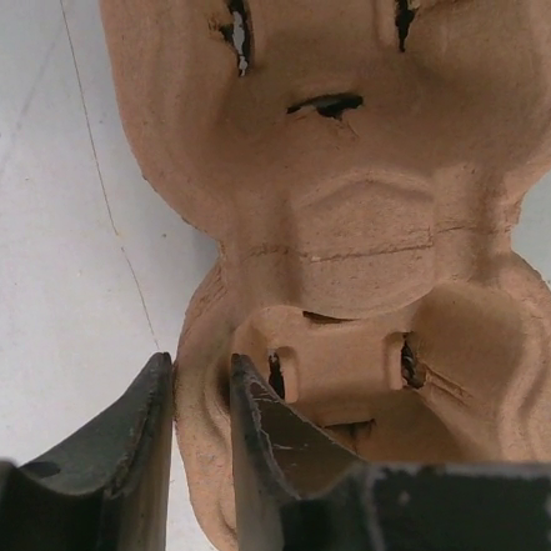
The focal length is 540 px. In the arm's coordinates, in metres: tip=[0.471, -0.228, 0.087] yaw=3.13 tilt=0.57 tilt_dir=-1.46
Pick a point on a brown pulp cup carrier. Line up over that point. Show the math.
Brown pulp cup carrier: pixel (350, 130)
Where the gripper would land: (202, 366)
Error right in the image ≈ 0.036 m
Error up in the image ≈ 0.062 m
Image right, in the arm's axes = (cos(yaw), sin(yaw)) = (cos(3.13), sin(3.13)) = (-1.000, 0.012)
Image up, in the arm's axes = (-sin(yaw), cos(yaw)) = (-0.012, -1.000)
Move = error right × image right + error up × image up = 0.036 × (-1.000, 0.012) + 0.062 × (-0.012, -1.000) = (-0.037, -0.062) m
Target = tip + move = (0.471, -0.228) + (-0.037, -0.062) = (0.434, -0.290) m
Distance to move = √((-0.037)² + (-0.062)²) = 0.072 m
Lined up before moving (within 0.02 m)? 0.072 ≥ 0.02, so no
